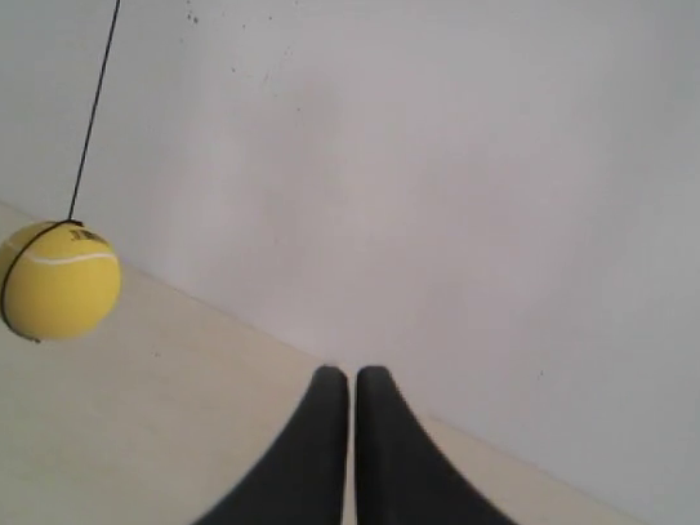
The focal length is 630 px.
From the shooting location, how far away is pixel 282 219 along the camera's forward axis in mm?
720

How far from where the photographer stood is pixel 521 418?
2.186 feet

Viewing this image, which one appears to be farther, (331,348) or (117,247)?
(117,247)

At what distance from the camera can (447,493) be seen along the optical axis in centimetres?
7.6

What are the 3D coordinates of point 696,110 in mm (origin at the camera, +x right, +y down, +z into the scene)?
(294, -129, 533)

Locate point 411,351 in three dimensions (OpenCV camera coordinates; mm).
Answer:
(68, 97, 696)

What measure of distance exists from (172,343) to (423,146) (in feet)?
1.09

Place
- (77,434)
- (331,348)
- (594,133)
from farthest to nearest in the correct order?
(331,348) > (594,133) > (77,434)

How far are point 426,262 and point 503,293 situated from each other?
8.5cm

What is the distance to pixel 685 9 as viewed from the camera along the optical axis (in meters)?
0.52

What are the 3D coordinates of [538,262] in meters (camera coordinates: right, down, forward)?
(0.184, 0.000, 0.617)

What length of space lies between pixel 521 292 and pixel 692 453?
0.22 metres

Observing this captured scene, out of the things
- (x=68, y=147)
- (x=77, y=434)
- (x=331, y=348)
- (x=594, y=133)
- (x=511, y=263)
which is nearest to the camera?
(x=77, y=434)

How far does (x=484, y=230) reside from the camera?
63.1cm

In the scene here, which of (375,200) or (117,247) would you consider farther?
(117,247)

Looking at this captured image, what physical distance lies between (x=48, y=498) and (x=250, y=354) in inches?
11.58

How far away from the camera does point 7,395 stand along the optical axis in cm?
51.9

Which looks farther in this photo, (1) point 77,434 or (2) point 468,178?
(2) point 468,178

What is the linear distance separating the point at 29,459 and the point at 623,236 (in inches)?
20.38

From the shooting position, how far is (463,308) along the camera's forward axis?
0.66m

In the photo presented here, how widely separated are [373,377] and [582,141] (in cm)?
52.4

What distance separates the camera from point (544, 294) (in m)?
0.62

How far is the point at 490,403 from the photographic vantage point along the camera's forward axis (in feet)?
2.22
